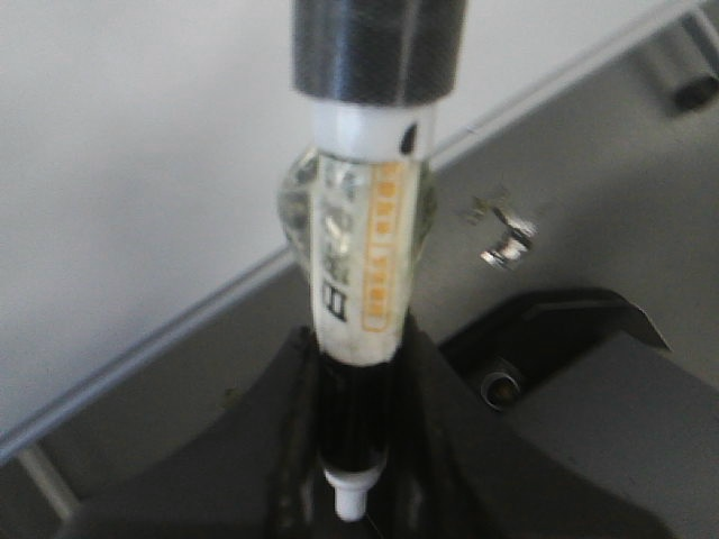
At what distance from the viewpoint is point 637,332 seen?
2.739ft

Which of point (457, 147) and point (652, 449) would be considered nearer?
point (457, 147)

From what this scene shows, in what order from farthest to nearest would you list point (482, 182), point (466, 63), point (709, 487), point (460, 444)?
point (482, 182) → point (709, 487) → point (466, 63) → point (460, 444)

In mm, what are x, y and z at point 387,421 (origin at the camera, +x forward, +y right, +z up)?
(116, 6, -37)

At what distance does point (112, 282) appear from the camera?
0.226 meters

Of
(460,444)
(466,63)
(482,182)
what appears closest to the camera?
(460,444)

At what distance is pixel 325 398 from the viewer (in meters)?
0.113

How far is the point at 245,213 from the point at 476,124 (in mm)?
128

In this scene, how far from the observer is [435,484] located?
76 millimetres

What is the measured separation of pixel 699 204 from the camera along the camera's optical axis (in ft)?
3.273

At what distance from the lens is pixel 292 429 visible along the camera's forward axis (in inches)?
3.16

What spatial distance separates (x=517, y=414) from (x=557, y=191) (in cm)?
42.8

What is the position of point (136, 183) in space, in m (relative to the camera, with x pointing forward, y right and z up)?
(0.198, -0.080, 0.022)

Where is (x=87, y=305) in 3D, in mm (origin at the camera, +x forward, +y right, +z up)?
(228, -112, -25)

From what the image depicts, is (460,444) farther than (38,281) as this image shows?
No

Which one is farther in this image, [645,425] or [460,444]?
[645,425]

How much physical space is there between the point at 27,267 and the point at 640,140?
1.026 m

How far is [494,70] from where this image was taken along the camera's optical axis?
0.847ft

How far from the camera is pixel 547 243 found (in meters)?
0.971

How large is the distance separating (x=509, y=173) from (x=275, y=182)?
2.621 ft

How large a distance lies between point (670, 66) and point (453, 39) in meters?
1.109

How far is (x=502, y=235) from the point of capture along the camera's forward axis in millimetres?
965

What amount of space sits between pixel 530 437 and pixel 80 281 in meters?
0.599
